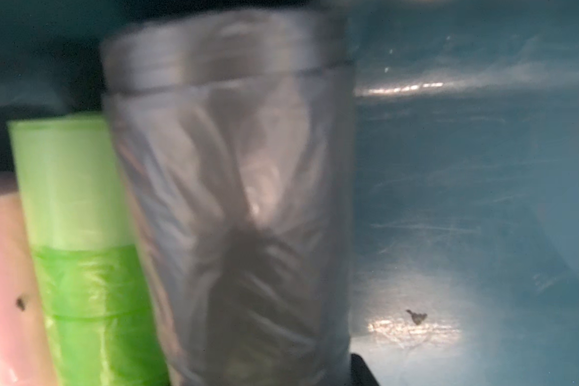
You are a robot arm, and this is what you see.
### Quick one: lateral offset from the jaws to the green roll?
(a) right: 38 millimeters
(b) left: 38 millimeters
b

### Which vertical way does the arm shift, in its camera's picture, to aim straight at the green roll?
(a) up
(b) down
a

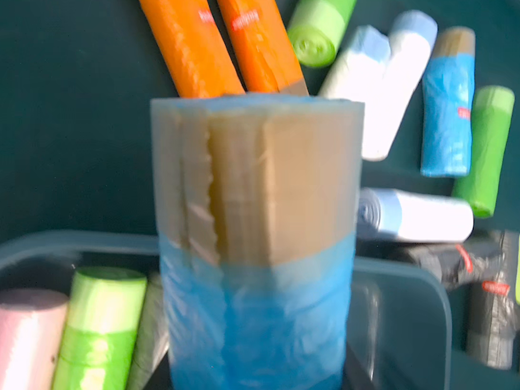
### Quick one: lateral offset from the jaws to the blue roll at pixel x=449, y=84?
(a) right: 202 millimeters
(b) left: 202 millimeters
a

### Which vertical way does the arm shift, in its camera's picture, to aim straight at the orange roll at pixel x=267, y=60?
(a) down
(b) up
b

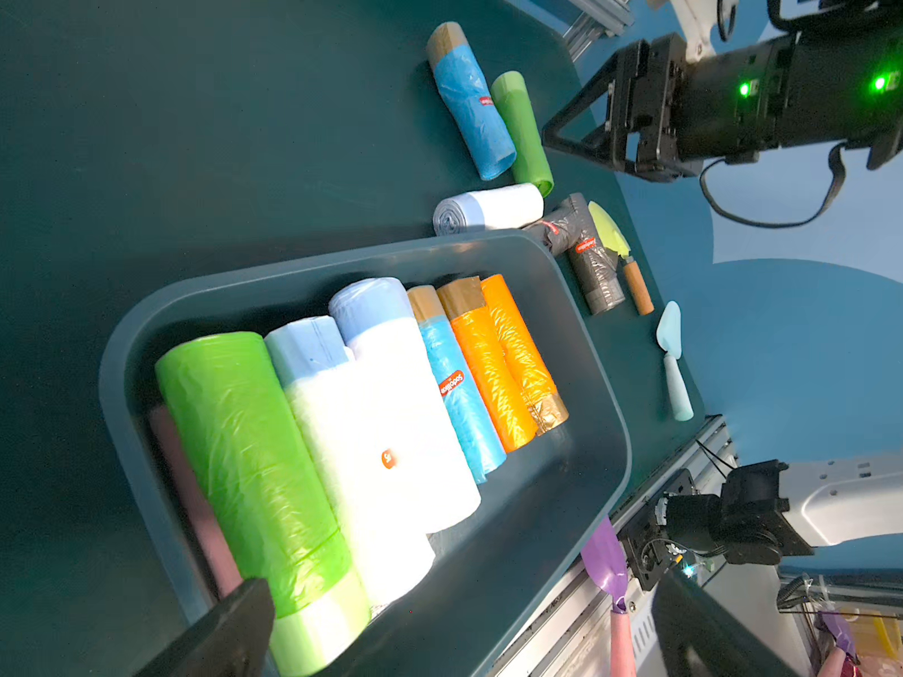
### Quick one: lateral offset from the jaws to the pink roll at pixel x=213, y=551?
(a) right: 120 millimeters
(b) left: 120 millimeters
b

### Which vertical way does the arm shift, in its camera's picture, to aim straight at the white roll at pixel x=502, y=207?
(a) down
(b) up
b

